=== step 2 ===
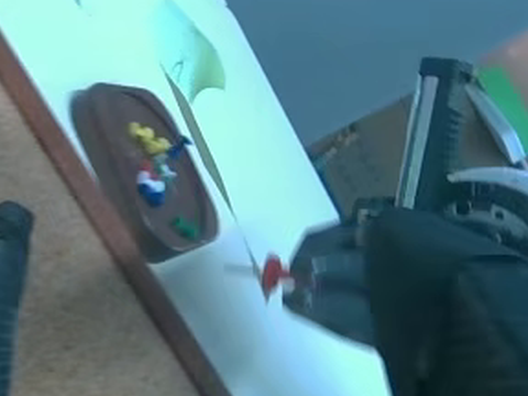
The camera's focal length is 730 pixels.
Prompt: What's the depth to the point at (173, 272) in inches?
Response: around 13.6 inches

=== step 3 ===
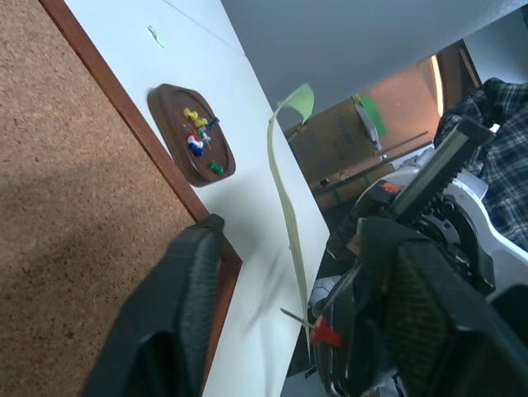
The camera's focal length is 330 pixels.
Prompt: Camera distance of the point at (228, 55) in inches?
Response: around 22.1 inches

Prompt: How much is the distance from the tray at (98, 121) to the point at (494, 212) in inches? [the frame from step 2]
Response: around 7.0 inches

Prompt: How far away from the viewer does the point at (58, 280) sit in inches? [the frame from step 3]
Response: around 4.9 inches

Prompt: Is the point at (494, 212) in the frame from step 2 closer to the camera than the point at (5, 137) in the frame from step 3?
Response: no

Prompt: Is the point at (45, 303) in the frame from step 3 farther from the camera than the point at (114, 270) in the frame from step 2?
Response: no

